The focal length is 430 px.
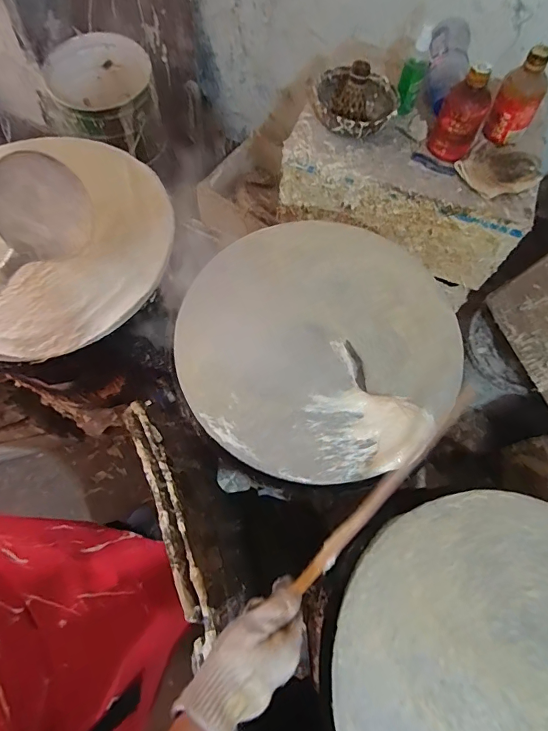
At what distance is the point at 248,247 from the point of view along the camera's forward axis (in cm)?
62.7

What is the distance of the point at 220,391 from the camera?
1.786 ft

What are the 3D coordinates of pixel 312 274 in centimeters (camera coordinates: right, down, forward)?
(5.5, -13.0, 60.5)

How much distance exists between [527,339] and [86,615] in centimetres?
105.1

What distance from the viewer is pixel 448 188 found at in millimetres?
717

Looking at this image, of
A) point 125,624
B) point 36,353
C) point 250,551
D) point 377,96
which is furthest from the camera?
point 250,551

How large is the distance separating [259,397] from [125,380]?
321 mm

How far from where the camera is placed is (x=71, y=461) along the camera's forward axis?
1.36 meters

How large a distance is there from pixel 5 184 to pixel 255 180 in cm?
135.1

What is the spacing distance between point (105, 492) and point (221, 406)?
0.99 m

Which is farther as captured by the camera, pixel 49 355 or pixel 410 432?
pixel 49 355

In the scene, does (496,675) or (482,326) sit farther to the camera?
(482,326)

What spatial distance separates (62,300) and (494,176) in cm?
71.5

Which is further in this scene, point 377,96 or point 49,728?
point 377,96

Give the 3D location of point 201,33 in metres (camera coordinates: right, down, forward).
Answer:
(-0.225, -1.028, 1.317)

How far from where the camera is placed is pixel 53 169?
0.39 metres

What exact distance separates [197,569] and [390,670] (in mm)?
251

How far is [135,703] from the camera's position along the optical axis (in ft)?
1.87

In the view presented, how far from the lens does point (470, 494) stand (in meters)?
0.51

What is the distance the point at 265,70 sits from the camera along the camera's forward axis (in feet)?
4.53

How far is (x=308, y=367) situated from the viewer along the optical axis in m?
0.55

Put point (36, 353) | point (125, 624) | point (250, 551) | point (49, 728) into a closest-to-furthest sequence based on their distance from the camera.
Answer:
1. point (49, 728)
2. point (125, 624)
3. point (36, 353)
4. point (250, 551)

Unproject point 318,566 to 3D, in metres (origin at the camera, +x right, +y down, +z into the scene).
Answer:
(0.047, 0.214, 0.454)
